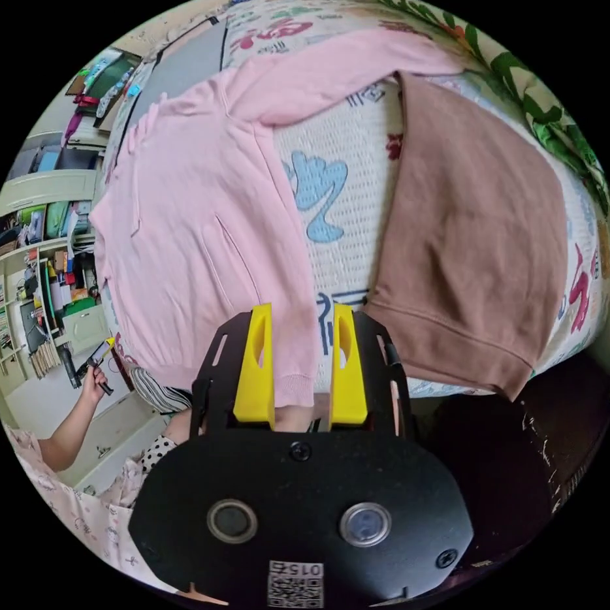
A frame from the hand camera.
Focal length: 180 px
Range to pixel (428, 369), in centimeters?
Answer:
Roughly 26.0 centimeters
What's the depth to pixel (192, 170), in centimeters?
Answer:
Roughly 26.7 centimeters
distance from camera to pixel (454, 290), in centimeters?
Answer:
Roughly 20.9 centimeters
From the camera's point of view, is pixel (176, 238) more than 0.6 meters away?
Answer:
No
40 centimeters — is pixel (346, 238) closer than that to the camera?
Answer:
Yes
